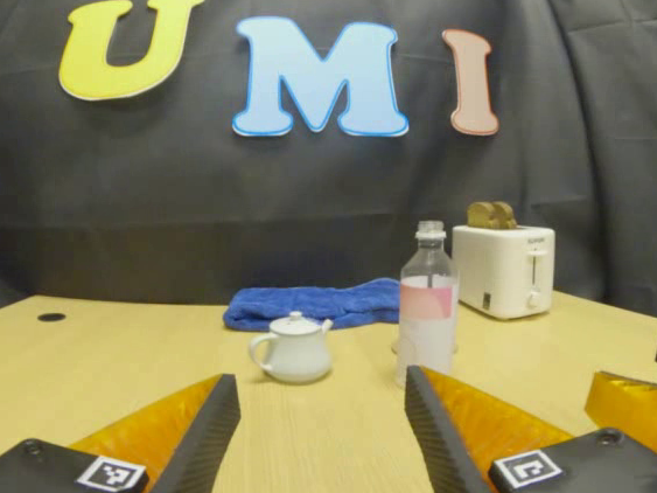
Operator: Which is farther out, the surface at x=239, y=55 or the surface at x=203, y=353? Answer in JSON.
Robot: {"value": "surface at x=239, y=55"}
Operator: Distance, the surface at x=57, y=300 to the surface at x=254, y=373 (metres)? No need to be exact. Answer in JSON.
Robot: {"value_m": 0.59}
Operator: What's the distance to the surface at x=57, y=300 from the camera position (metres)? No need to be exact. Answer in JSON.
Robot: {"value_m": 0.69}
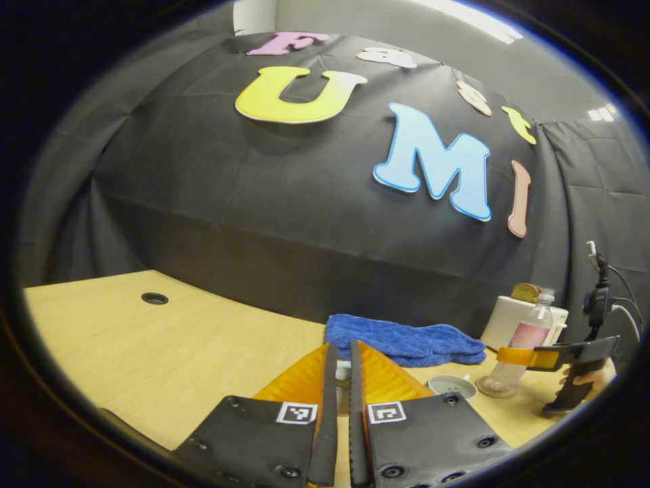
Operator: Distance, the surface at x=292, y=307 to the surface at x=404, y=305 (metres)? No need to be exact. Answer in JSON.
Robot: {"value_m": 0.27}
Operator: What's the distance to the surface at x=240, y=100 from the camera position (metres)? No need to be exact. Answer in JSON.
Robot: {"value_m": 0.46}
